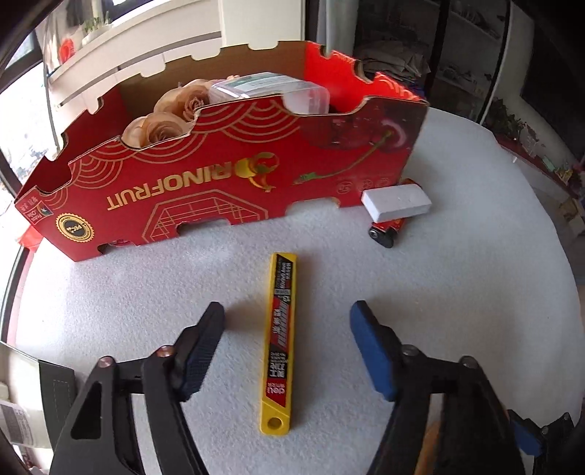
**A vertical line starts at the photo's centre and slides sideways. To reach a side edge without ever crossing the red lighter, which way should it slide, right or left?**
left

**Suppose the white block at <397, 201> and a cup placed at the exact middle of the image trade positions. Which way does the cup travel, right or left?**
right

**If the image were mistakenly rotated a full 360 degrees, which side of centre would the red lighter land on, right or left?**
right

